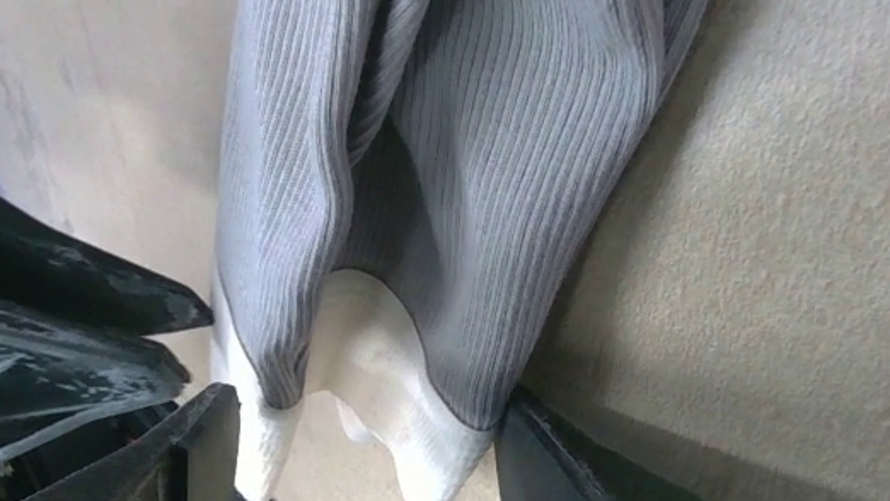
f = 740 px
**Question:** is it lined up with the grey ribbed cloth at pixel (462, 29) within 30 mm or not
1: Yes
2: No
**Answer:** 2

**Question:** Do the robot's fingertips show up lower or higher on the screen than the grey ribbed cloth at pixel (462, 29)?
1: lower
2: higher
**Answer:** 1

